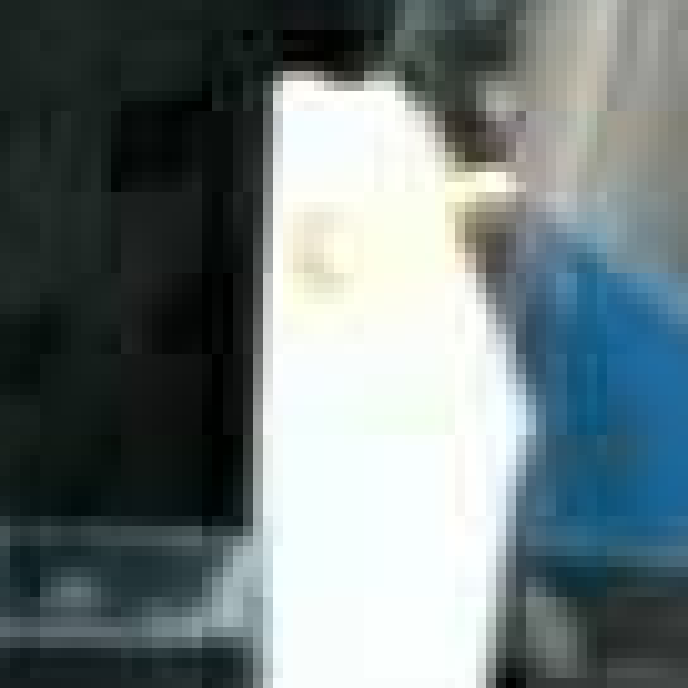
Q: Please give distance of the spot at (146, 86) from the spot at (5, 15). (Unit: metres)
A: 0.052 m
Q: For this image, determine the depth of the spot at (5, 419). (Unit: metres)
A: 0.440 m
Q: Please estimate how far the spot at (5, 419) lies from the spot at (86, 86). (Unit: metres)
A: 0.104 m
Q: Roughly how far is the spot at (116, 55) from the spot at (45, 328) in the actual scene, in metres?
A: 0.082 m
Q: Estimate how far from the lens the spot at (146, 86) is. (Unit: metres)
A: 0.410 m
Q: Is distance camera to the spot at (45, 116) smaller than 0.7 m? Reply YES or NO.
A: YES
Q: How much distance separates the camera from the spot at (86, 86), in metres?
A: 0.396 m
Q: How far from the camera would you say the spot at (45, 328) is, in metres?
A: 0.432 m
